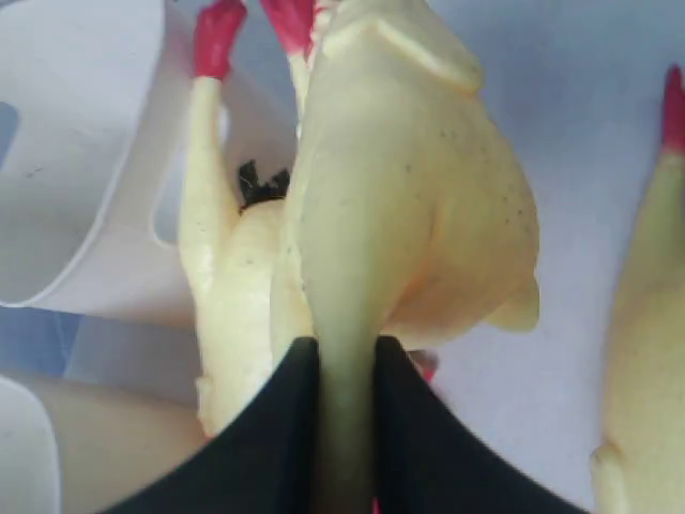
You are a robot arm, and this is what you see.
Question: So how far away from us is the point at column 225, row 80 in this picture?
Answer: 27.5 cm

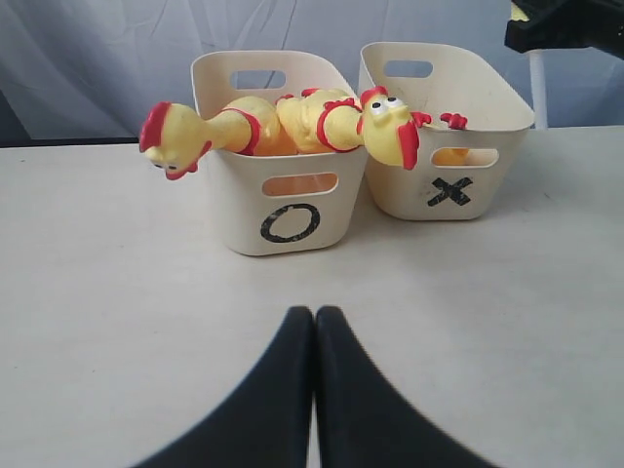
Question: So how far away from us is the point at column 119, row 47 in this picture?
Answer: 76.9 cm

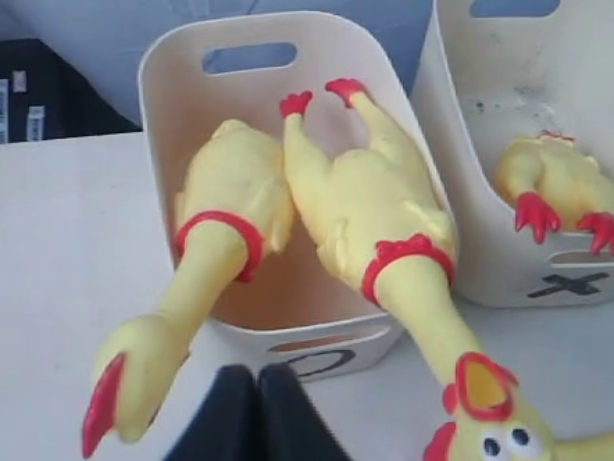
Question: So how far away from us is the point at column 578, row 106 in this picture?
Answer: 64.5 cm

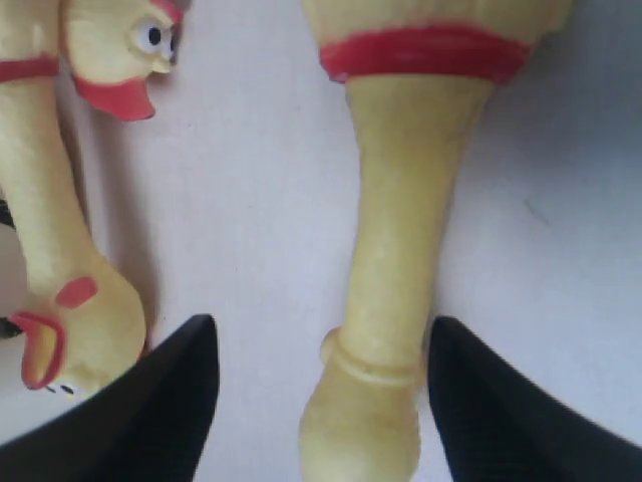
Question: So how far away from us is the point at column 35, row 247 in this picture?
Answer: 20.5 cm

